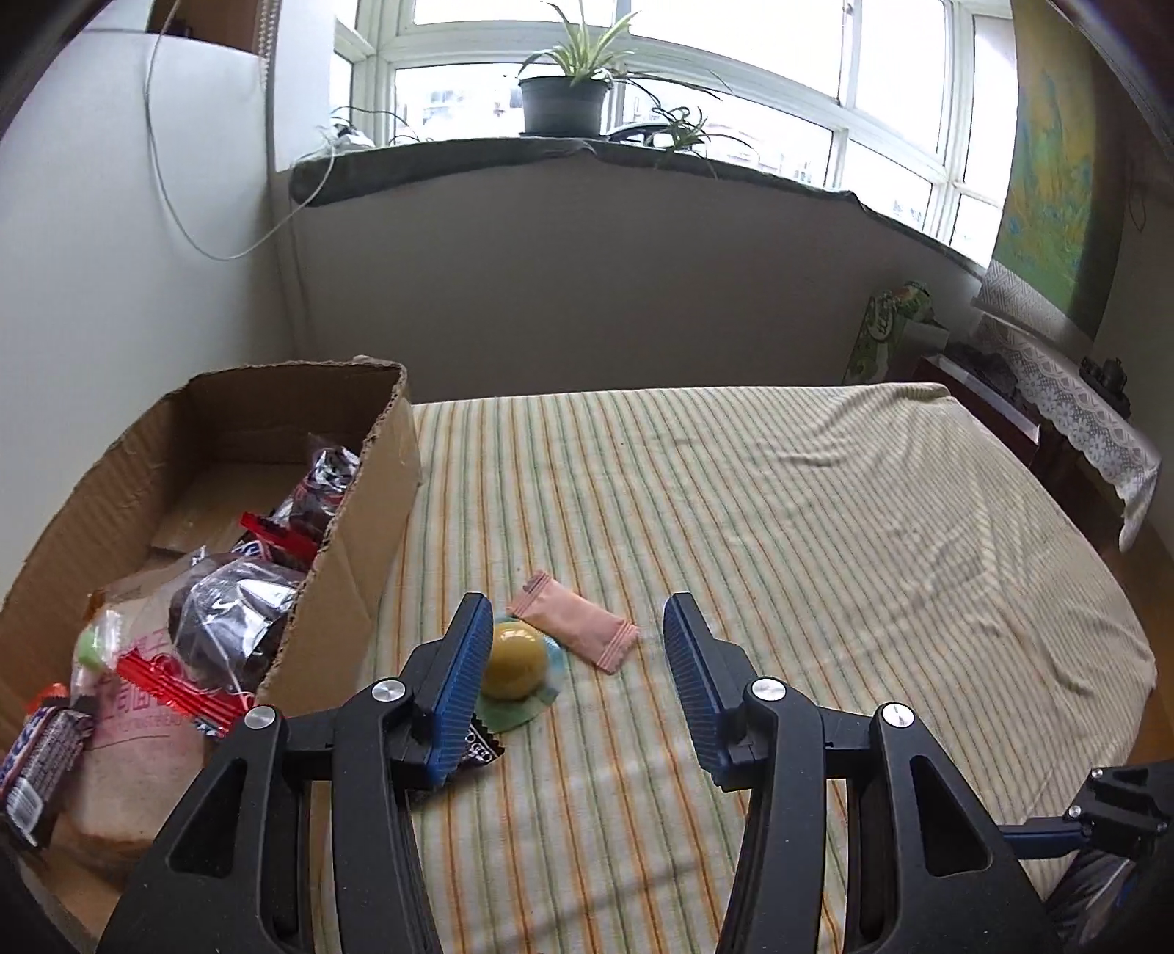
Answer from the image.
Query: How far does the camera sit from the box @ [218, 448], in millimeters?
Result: 220
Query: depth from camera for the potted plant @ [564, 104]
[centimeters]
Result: 51.4
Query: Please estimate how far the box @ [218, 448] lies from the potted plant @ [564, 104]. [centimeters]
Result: 67.4
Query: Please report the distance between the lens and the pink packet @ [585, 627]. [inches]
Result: 6.7
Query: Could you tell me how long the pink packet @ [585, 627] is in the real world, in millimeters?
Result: 49
